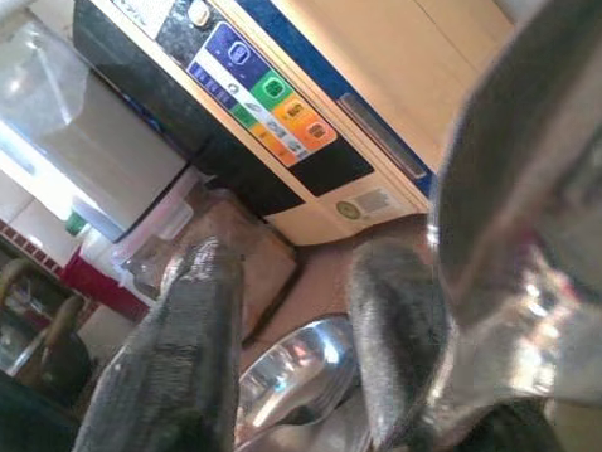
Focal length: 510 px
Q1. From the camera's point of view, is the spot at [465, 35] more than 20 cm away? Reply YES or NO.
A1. YES.

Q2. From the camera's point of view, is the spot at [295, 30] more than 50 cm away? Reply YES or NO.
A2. NO.

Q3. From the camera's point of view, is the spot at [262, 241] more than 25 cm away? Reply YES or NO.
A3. YES.

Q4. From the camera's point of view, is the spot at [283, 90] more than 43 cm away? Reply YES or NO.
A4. NO.

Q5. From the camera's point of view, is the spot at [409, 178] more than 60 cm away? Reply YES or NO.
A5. NO.

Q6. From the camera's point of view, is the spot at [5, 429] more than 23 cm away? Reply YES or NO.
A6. YES.

